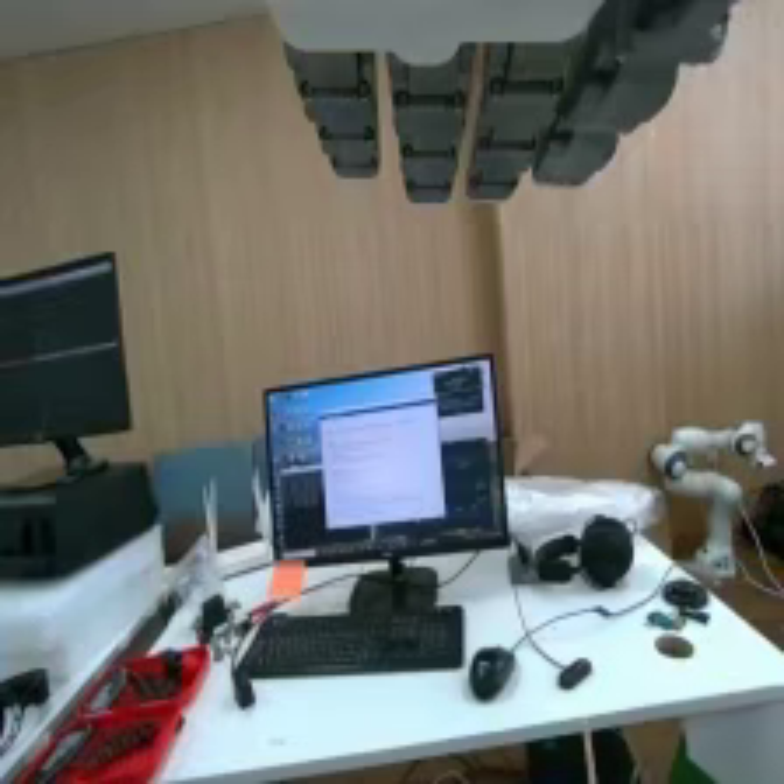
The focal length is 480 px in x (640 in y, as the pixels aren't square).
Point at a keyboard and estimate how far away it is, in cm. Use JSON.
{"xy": [288, 645], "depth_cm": 94.7}
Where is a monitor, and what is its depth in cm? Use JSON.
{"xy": [393, 467], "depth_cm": 106.8}
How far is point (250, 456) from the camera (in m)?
2.394
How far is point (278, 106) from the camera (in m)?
2.559
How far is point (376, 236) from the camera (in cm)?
260.6
